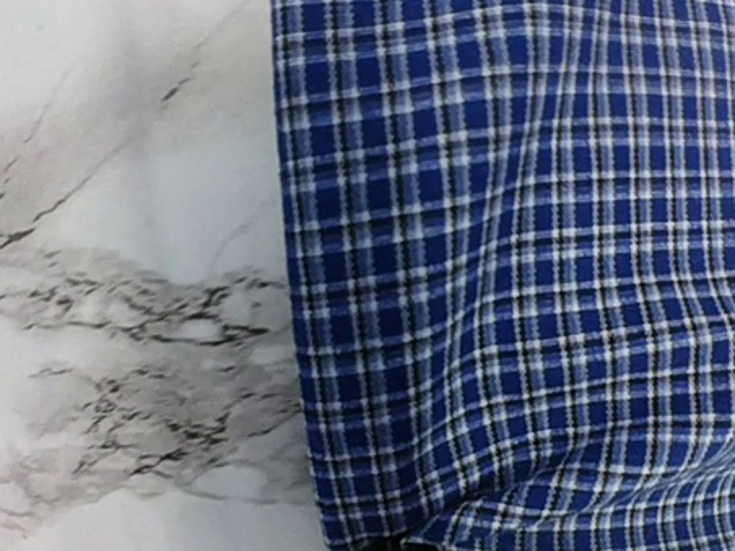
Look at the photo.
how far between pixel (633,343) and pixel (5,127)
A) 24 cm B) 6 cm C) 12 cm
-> C
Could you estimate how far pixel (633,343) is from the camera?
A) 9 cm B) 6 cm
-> A
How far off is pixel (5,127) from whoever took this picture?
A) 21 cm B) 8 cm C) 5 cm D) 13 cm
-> B
